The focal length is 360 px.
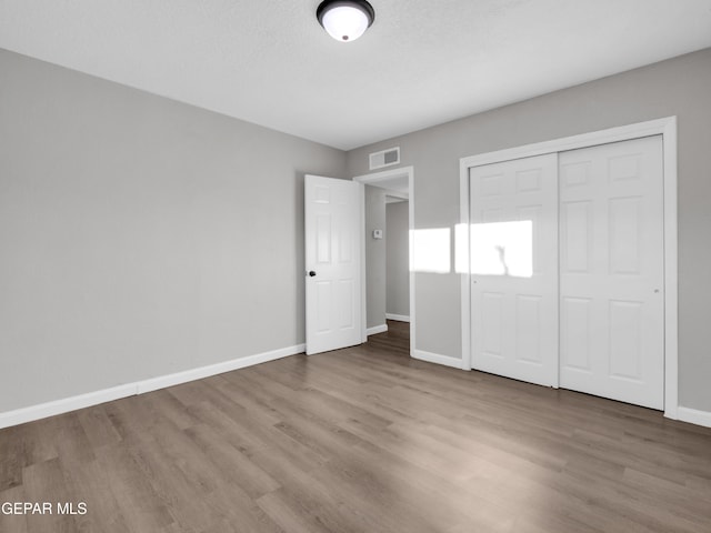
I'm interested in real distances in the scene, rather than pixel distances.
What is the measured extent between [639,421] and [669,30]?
104 inches

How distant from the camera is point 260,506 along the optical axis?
1.72 metres

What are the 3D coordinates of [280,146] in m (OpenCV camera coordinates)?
(-0.89, -1.42, 4.23)

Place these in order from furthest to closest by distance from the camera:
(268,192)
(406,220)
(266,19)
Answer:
1. (406,220)
2. (268,192)
3. (266,19)

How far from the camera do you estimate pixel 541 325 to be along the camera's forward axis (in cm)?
330

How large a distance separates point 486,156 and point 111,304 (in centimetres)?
367

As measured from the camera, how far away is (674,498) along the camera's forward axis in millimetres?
1751

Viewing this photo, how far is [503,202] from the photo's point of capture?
3.51 metres

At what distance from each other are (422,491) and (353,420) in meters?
0.87

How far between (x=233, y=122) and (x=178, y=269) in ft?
5.40

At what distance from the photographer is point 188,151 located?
3457mm

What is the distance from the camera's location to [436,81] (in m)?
2.99

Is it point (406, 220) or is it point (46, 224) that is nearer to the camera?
point (46, 224)

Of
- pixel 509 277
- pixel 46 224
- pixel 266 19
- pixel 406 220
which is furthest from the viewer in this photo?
pixel 406 220

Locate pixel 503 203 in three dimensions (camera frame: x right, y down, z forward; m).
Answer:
(1.45, -0.62, 3.51)

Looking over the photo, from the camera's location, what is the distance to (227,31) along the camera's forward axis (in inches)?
91.8

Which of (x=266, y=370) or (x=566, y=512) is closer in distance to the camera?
(x=566, y=512)

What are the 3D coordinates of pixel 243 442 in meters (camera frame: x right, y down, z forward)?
(-0.72, 1.13, 2.31)

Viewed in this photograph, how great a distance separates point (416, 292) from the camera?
13.7 ft

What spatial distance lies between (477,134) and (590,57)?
1154 millimetres

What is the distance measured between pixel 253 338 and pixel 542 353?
2.93m

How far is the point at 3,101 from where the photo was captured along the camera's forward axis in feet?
8.32
